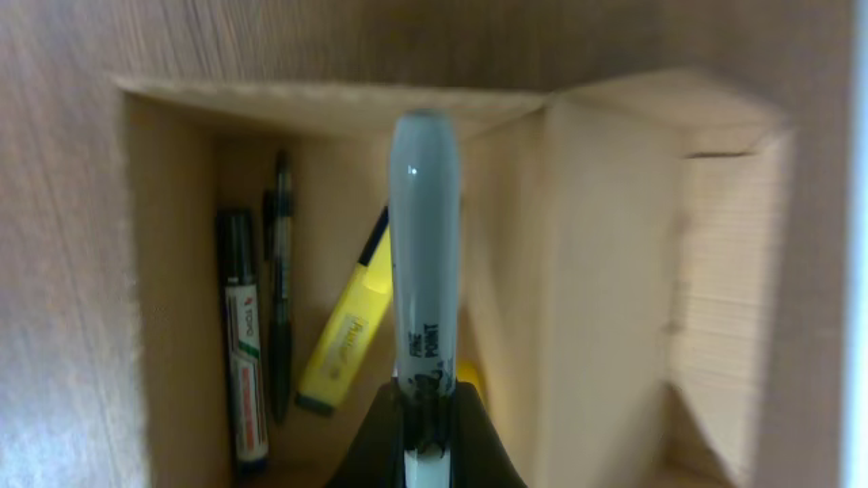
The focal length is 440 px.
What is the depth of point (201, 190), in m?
0.195
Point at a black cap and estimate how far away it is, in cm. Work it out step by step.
Location: (233, 218)
Endpoints: (233, 209), (237, 283)
Size in pixels = sqrt((237 - 233)^2 + (283 - 209)^2) = 74 px
Actual size: about 3.7 cm
Distance from the camera = focal length * actual size / size in pixels = 440 * 3.7 / 74 = 22.0 cm
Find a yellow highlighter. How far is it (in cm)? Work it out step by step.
Location: (366, 297)
Endpoints: (338, 304), (379, 324)
Size in pixels = sqrt((379 - 338)^2 + (324 - 304)^2) = 46 px
Actual size: about 2.4 cm
Distance from the camera = focal length * actual size / size in pixels = 440 * 2.4 / 46 = 23.0 cm
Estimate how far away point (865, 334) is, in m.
0.313
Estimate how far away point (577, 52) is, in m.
0.253
